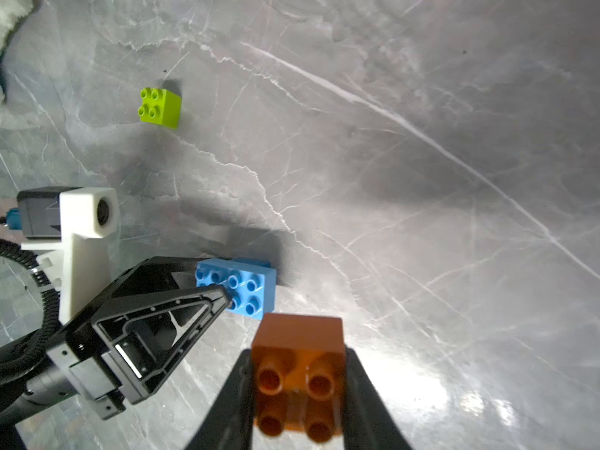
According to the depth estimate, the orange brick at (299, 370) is 8.3 centimetres from the camera.
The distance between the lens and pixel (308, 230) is 20.9 centimetres.
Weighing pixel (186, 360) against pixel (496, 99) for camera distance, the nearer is pixel (496, 99).
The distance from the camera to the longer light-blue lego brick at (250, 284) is 19.2 centimetres.
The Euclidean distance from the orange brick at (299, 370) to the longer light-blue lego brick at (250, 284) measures 11.6 centimetres.
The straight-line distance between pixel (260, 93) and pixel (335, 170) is 9.6 centimetres.
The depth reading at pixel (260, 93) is 22.1 centimetres.
